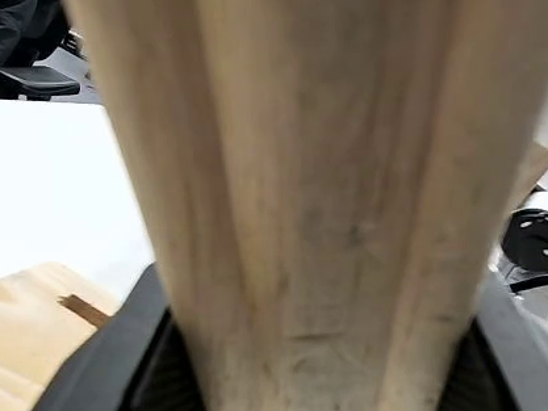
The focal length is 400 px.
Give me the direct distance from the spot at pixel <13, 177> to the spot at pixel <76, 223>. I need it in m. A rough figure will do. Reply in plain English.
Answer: Best guess: 0.08 m.
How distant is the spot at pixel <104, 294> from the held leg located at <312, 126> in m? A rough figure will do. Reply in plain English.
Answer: About 0.27 m apart.
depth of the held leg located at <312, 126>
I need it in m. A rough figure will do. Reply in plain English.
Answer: Roughly 0.04 m from the viewpoint.
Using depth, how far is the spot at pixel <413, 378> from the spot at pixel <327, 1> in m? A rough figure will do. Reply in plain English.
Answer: About 0.06 m apart.
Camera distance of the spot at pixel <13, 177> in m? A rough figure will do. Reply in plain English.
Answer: I'd say 0.40 m.
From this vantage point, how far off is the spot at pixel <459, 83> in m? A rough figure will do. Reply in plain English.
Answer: Somewhere near 0.04 m.
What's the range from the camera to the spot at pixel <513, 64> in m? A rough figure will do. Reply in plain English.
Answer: Approximately 0.04 m.
